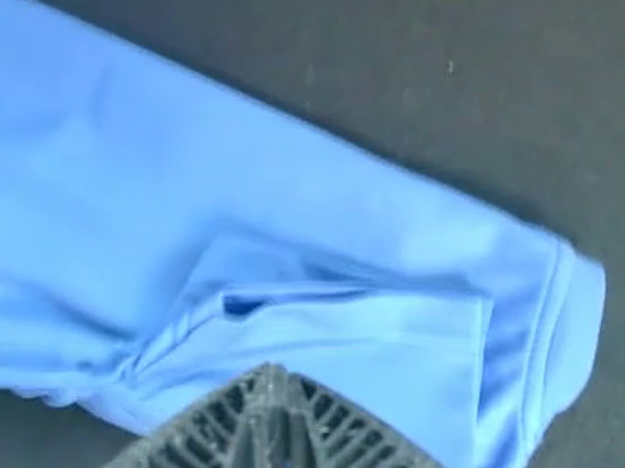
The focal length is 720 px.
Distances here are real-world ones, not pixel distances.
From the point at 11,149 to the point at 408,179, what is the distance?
5.67 inches

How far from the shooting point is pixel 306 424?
4.47 inches

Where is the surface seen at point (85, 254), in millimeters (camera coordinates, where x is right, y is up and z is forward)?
(-81, -8, 261)

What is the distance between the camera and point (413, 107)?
28.0 centimetres

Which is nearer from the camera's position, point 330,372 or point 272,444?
point 272,444

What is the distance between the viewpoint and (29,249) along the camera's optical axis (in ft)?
0.850

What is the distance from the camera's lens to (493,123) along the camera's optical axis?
0.925ft

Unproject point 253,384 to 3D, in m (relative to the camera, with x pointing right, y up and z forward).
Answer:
(-0.010, -0.026, 0.125)

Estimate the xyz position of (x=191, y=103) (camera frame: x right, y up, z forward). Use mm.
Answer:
(-45, 48, 271)

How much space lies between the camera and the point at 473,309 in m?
0.262

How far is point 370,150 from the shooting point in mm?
277

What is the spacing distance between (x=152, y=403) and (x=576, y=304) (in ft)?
0.529

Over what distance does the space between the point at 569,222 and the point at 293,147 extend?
11.2 centimetres

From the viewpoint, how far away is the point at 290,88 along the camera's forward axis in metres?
0.277

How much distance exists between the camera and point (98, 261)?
10.26 inches

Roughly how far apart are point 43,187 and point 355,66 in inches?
4.85

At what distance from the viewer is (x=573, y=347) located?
270mm

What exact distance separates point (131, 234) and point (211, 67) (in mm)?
69

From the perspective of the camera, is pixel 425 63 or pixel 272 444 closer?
pixel 272 444
